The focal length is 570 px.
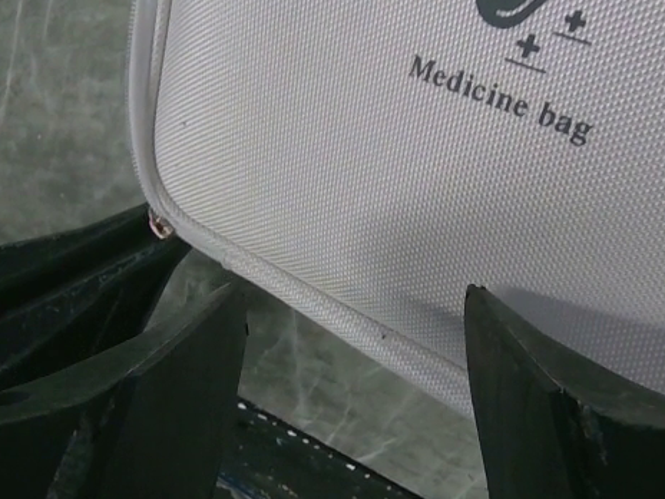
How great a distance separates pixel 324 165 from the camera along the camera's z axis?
17.4 cm

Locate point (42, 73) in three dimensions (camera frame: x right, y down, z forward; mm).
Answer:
(-197, -120, 391)

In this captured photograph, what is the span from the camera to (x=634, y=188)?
0.127m

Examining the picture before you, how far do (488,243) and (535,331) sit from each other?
49 millimetres

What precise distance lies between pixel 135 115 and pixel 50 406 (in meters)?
0.162

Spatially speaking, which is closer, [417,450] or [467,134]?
[467,134]

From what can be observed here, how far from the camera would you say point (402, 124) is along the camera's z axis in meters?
0.157

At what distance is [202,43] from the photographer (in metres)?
0.189

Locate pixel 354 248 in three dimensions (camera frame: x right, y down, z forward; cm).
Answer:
(0.7, 0.0, 17.6)

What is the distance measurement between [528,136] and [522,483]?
85 mm

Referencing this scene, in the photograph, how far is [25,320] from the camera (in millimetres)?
222

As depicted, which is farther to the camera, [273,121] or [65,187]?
[65,187]

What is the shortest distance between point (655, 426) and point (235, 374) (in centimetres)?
10.6

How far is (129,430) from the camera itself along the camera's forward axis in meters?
0.083

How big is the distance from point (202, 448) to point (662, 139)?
0.120 metres

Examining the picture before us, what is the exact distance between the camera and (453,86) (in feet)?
0.477

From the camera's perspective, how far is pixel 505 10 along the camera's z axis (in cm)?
13.3

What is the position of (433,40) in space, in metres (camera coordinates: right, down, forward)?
(0.027, -0.055, 0.145)

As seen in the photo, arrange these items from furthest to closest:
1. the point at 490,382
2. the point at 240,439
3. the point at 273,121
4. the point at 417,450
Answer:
the point at 240,439, the point at 417,450, the point at 273,121, the point at 490,382

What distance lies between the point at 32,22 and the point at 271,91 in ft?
0.960

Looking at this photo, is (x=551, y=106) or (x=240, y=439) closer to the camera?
(x=551, y=106)

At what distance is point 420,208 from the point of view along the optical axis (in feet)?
0.525

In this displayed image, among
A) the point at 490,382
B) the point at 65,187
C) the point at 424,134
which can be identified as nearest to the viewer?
the point at 490,382
